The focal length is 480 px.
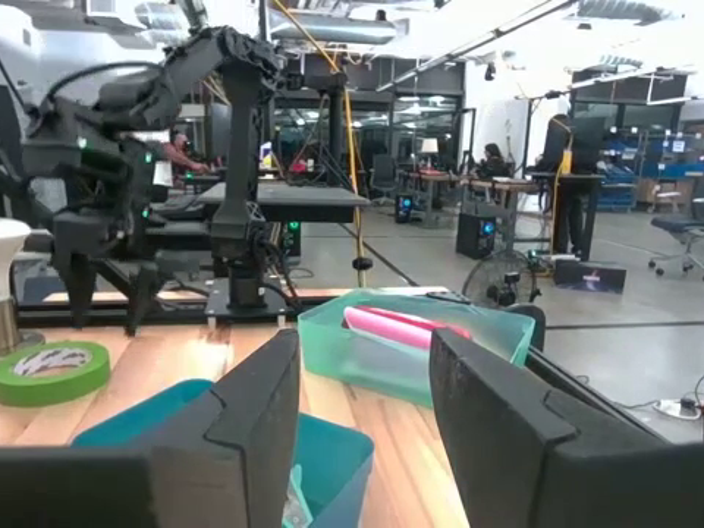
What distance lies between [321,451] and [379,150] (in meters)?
5.581

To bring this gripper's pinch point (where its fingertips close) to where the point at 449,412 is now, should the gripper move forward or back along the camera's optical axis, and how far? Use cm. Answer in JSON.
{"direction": "back", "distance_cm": 1.7}

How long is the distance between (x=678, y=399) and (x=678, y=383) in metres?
0.189

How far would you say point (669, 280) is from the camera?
14.402ft

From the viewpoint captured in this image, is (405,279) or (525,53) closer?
(405,279)

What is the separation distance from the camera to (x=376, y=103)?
18.203ft

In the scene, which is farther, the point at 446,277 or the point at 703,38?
the point at 703,38

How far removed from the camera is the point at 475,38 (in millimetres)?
4762

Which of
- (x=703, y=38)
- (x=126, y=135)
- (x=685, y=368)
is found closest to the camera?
(x=126, y=135)

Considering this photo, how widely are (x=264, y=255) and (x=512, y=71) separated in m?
5.371

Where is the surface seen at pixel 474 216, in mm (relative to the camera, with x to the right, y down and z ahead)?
(1216, -476, 4827)

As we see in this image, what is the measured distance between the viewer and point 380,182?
577.3 cm

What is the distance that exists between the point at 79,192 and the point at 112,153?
6.0 cm

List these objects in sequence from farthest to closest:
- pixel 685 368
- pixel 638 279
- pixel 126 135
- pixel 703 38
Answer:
pixel 703 38
pixel 638 279
pixel 685 368
pixel 126 135

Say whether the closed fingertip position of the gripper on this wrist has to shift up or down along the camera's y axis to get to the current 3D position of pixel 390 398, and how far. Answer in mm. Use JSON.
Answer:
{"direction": "down", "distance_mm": 131}

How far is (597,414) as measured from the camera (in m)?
0.067

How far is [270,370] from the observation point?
0.262 feet

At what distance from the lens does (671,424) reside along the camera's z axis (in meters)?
2.077

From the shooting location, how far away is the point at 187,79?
0.554 metres

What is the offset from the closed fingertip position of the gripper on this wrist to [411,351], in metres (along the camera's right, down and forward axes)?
(0.060, 0.076, 0.413)

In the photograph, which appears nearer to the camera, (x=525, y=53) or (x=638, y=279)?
(x=638, y=279)

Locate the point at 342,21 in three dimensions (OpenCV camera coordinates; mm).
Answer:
(-106, -2510, 4894)

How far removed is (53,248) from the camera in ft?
1.567

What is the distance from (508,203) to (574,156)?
3.404ft

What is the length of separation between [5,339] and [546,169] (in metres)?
4.068

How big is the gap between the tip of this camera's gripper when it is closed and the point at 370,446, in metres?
0.248

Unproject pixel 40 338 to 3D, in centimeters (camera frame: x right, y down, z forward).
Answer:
(-42.2, 10.0, 61.3)
